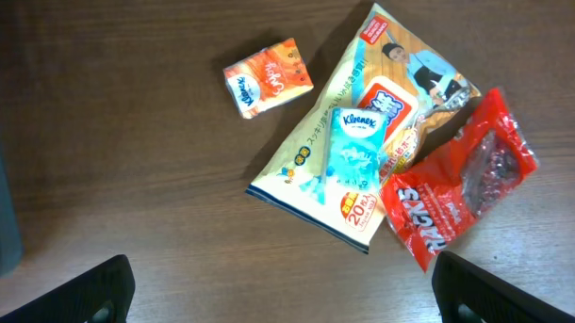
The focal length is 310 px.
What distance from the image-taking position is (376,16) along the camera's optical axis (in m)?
0.298

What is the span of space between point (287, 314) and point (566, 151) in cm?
35.7

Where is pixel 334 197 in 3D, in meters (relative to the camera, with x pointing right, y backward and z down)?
(0.045, -0.299, 0.035)

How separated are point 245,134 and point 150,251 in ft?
0.541

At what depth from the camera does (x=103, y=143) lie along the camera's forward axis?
0.318 metres

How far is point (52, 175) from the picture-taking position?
31.9 cm

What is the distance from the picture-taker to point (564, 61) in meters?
0.328

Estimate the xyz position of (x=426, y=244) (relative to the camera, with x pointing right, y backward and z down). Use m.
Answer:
(0.146, -0.320, 0.087)

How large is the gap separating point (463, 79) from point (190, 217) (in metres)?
0.306

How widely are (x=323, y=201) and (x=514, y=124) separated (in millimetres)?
206

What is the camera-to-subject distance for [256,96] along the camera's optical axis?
292mm

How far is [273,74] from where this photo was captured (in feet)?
0.952

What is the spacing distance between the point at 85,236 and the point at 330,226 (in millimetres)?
262

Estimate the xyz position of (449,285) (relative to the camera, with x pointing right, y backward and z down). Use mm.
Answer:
(46, -87, 36)

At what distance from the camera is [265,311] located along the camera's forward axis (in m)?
0.340

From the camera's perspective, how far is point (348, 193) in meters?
0.301

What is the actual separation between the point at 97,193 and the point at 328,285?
270 mm

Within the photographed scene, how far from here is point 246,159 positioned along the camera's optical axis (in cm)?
32.5
